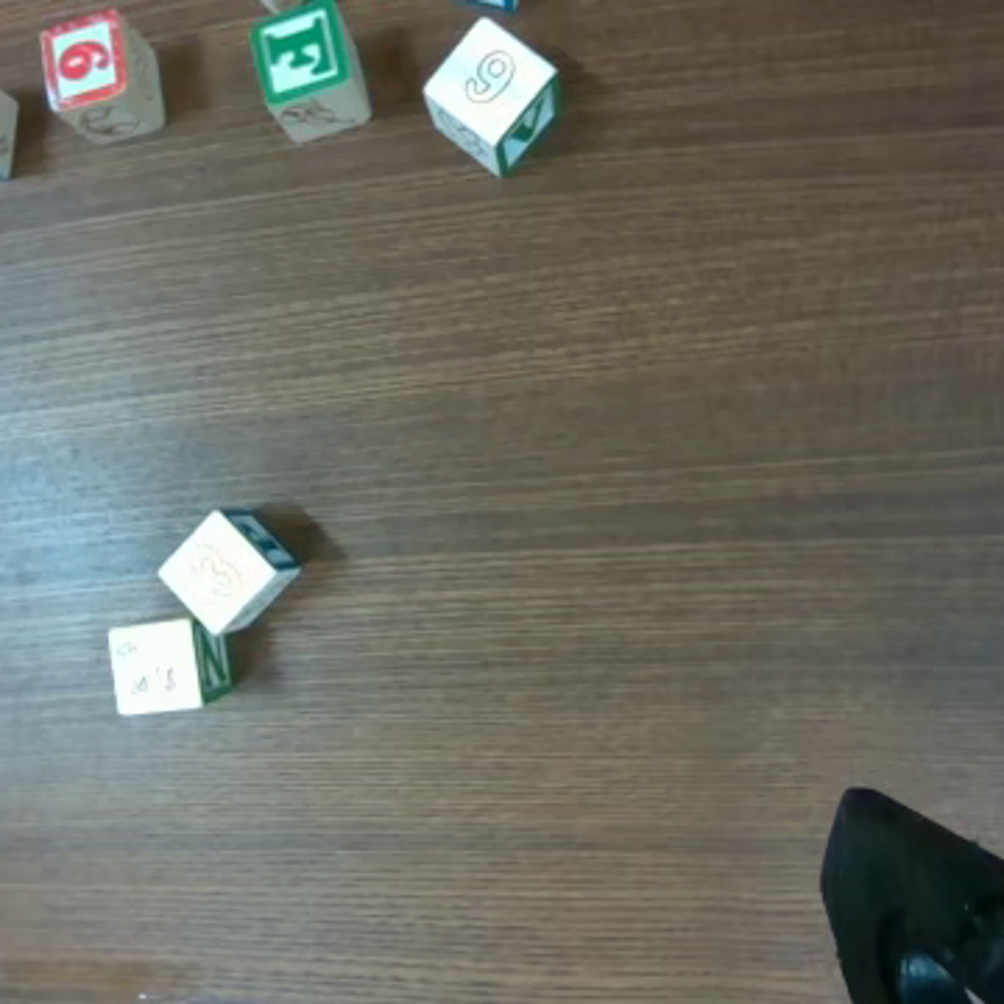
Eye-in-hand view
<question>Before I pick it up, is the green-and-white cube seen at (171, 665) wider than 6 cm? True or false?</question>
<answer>false</answer>
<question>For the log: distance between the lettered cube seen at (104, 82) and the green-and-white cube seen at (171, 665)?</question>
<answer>19.8 cm</answer>
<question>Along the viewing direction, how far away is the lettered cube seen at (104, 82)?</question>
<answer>30.6 cm</answer>
